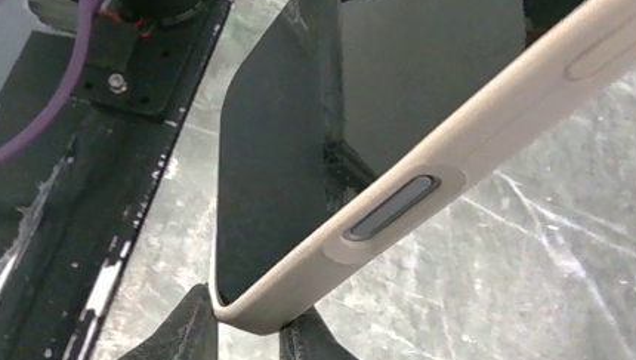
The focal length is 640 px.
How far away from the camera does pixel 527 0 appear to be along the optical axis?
0.270 feet

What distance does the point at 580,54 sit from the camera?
0.076 metres

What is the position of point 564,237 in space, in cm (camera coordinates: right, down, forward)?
(15.4, 3.7, 41.0)

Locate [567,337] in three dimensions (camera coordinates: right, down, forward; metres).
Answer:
(0.145, 0.092, 0.378)

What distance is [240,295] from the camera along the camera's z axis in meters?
0.118

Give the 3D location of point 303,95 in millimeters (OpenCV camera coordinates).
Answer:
(-3, -16, 126)

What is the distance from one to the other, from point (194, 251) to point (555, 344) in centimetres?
22.0

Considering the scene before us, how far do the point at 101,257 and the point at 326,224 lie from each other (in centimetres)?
30.9

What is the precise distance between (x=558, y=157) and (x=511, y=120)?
0.381 m

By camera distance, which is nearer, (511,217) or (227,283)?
(227,283)

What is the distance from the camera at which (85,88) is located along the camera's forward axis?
0.427 metres

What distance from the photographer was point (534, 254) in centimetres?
40.3

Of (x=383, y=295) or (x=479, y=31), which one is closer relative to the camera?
(x=479, y=31)

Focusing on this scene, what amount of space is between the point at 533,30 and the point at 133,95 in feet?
1.253

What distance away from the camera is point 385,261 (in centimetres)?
39.3

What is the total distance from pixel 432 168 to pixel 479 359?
1.006 feet

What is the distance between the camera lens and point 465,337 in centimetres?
37.3

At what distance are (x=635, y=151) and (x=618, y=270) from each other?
0.298 ft

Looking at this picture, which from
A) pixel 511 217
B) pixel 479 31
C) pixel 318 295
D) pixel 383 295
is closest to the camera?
pixel 479 31

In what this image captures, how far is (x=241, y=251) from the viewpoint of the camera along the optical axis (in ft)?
0.405

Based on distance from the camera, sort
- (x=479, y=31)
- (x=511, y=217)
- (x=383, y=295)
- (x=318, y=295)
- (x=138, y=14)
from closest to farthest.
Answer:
(x=479, y=31), (x=318, y=295), (x=383, y=295), (x=511, y=217), (x=138, y=14)

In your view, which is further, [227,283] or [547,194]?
[547,194]

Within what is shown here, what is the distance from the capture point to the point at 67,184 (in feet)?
1.305
